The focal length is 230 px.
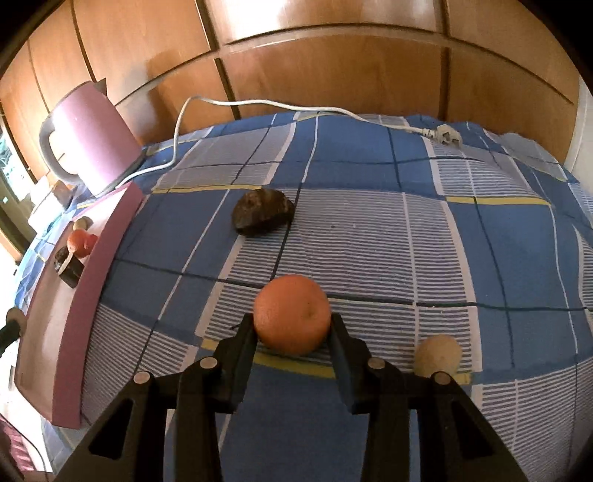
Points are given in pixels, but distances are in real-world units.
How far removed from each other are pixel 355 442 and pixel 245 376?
6.5 centimetres

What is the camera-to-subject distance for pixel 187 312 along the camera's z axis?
5.69 inches

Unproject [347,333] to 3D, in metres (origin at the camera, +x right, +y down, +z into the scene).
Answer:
(0.024, 0.033, 0.093)

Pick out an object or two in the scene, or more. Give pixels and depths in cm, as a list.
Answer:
- blue checked cloth [371,230]: 16.2 cm
- orange [292,319]: 9.7 cm

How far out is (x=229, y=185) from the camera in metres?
0.23

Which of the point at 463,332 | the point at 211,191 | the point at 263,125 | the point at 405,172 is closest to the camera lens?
the point at 463,332

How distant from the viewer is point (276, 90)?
0.32 metres

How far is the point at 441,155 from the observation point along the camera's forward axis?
6.89 inches

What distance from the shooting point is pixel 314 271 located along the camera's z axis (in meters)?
0.15

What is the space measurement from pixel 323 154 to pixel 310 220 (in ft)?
0.35

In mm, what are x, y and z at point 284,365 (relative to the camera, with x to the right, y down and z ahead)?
(-4, 58, 114)

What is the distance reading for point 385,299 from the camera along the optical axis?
5.03 inches

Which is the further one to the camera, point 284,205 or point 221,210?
point 221,210

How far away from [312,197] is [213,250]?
0.313 ft

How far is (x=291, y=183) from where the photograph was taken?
21.2cm

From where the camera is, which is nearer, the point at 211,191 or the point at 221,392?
the point at 221,392

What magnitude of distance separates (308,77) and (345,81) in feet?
0.20

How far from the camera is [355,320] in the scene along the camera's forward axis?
0.406 feet
